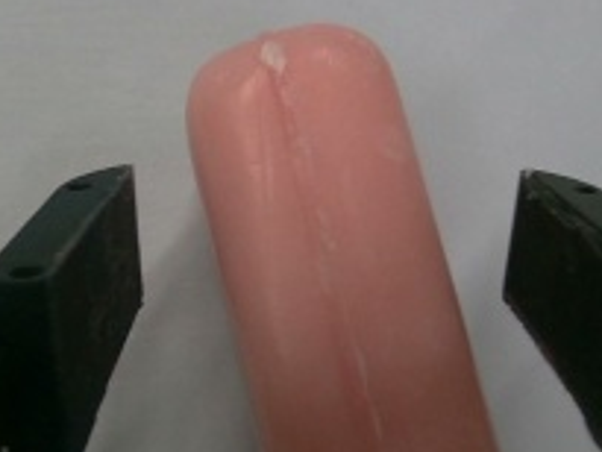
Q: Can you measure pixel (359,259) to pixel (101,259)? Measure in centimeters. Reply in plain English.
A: approx 3.5 centimeters
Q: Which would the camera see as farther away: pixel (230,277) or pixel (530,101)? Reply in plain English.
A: I think pixel (530,101).
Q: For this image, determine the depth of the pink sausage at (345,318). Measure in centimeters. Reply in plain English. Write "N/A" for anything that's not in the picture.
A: Its depth is about 7.8 centimeters.
